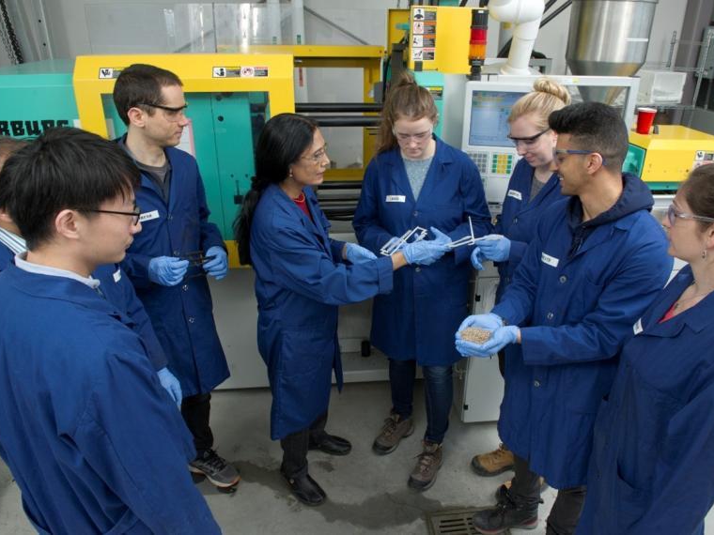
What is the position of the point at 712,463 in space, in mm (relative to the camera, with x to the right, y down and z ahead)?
(668, 368, 946)

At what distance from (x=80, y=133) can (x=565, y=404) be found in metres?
1.30

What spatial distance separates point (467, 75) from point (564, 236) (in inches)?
39.6

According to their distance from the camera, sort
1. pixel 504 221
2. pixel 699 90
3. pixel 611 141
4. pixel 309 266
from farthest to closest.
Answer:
pixel 699 90 > pixel 504 221 > pixel 309 266 > pixel 611 141

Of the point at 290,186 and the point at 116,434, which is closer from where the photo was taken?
the point at 116,434

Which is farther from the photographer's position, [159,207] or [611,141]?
[159,207]

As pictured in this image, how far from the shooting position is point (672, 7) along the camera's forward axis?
15.9 ft

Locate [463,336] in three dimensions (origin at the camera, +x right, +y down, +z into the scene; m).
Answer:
(0.30, 0.19, 1.44)

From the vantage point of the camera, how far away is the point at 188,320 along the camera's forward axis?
1.83 metres

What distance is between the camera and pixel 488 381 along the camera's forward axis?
2242 mm

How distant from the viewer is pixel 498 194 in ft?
6.83

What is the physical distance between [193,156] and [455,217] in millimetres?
977

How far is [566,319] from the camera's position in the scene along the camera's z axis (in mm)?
1372

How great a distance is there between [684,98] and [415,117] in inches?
169

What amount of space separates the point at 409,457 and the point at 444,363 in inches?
20.7

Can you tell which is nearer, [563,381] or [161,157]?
[563,381]

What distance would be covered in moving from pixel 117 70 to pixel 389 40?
1523 millimetres

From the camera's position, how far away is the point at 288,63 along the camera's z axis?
1.88 metres

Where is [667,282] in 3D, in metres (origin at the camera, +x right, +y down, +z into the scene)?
(0.79, 0.04, 1.28)

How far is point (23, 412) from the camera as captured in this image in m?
0.86

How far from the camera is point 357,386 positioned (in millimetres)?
2687

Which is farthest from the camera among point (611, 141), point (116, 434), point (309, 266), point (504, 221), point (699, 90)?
point (699, 90)

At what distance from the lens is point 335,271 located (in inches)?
62.5
